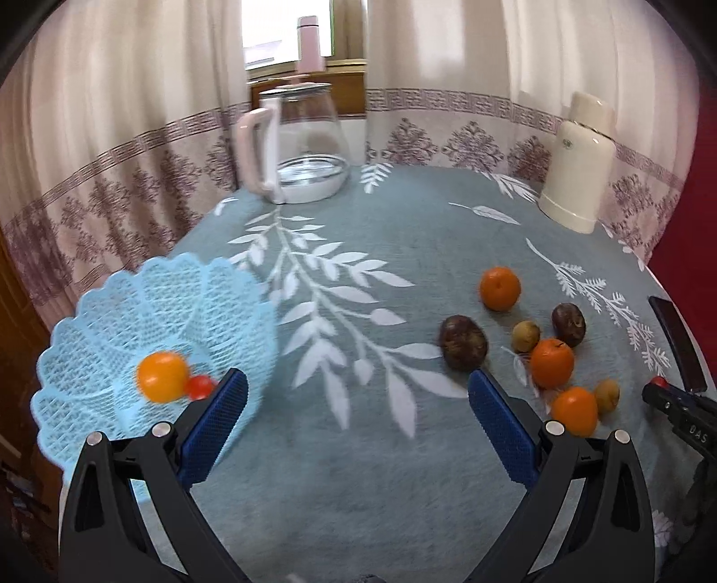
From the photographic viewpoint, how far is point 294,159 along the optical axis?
15.64 inches

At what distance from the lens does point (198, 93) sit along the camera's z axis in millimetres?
410

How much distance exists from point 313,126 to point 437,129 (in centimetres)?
30.5

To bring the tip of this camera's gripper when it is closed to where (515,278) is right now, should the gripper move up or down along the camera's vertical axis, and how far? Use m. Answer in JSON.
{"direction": "up", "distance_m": 0.049}

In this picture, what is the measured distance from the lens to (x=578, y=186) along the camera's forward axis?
1.037ft

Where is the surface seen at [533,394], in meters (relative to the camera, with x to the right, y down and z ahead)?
(0.135, 0.077, 0.167)

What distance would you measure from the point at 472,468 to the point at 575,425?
3.00 inches

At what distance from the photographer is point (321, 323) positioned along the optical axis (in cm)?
23.0

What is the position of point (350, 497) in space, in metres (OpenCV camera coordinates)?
(-0.003, 0.116, 0.126)

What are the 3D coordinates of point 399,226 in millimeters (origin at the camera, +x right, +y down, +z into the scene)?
(56, -86, 341)

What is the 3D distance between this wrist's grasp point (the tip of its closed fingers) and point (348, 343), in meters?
0.08

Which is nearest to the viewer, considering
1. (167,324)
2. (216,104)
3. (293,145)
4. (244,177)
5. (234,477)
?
(234,477)

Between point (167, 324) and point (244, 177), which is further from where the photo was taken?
point (244, 177)

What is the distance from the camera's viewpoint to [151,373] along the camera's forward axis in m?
0.14

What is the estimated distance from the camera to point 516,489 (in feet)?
0.38

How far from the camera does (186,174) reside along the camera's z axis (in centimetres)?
53.6

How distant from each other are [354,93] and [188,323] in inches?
21.97

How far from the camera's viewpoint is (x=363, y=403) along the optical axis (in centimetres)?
17.6

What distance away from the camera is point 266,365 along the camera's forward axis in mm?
144

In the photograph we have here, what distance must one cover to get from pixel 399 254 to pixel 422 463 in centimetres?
21.5

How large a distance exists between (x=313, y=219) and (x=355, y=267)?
0.395ft

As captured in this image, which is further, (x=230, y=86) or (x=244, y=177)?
(x=230, y=86)

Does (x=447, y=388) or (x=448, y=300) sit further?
(x=448, y=300)

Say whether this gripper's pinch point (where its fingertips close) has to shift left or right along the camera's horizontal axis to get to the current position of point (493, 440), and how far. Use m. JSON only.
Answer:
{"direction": "right", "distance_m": 0.051}

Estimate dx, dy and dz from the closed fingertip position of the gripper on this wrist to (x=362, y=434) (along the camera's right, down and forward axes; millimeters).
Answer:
(4, 54, 28)

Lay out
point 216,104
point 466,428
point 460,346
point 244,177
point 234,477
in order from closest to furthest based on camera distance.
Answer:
point 234,477
point 466,428
point 460,346
point 244,177
point 216,104

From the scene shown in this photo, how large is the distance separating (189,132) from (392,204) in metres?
0.50
